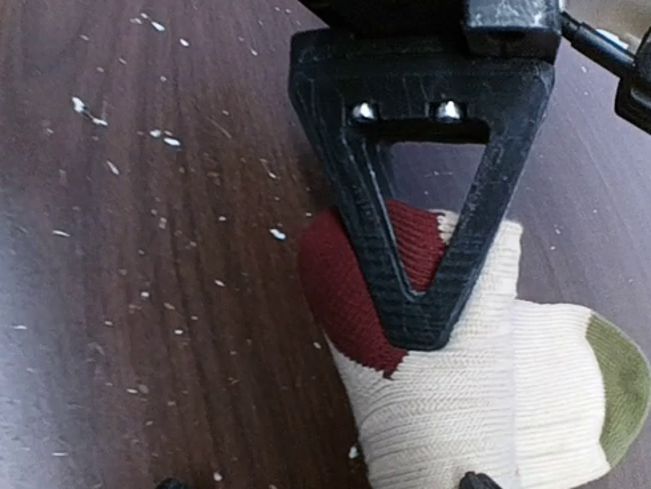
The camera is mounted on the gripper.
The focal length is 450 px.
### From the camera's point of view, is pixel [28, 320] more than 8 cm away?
Yep

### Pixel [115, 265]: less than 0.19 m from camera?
Yep

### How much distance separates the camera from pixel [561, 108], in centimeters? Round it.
Roughly 30 cm.

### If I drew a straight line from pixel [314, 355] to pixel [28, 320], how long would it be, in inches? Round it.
I get 3 in.

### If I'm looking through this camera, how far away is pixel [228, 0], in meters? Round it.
About 0.20 m.

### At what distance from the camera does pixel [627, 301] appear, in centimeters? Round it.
Close to 23 cm.

